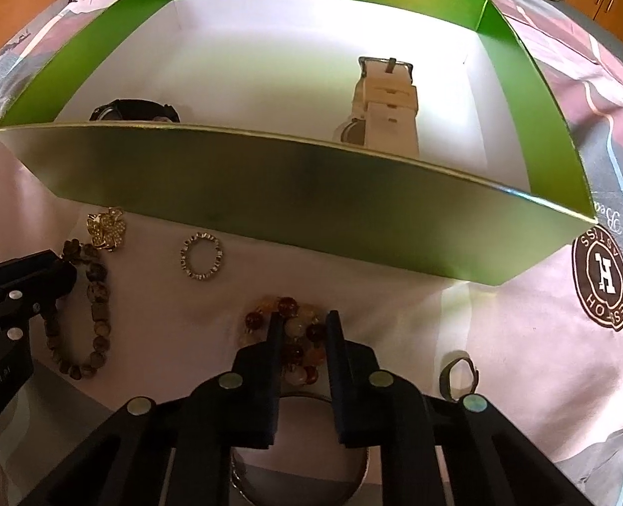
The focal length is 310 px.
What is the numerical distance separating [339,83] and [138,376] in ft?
0.70

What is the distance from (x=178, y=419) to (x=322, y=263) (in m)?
0.09

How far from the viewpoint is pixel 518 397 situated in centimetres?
11.7

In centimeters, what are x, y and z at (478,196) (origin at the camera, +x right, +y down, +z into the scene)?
(4.9, -1.6, 7.9)

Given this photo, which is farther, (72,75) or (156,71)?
(156,71)

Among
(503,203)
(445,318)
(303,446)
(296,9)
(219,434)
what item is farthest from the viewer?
(296,9)

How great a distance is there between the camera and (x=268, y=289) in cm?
13.6

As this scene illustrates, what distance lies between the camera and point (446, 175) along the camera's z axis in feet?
0.25

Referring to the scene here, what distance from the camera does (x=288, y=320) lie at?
0.12m

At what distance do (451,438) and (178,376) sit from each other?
11.0 cm

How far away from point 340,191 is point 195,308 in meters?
0.08

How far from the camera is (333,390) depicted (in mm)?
83

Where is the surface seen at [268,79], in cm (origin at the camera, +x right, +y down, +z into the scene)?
(-3.0, -12.2, 19.1)

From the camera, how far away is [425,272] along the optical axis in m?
0.14

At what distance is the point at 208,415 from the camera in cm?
6.3

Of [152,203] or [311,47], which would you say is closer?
[152,203]

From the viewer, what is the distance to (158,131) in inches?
3.13
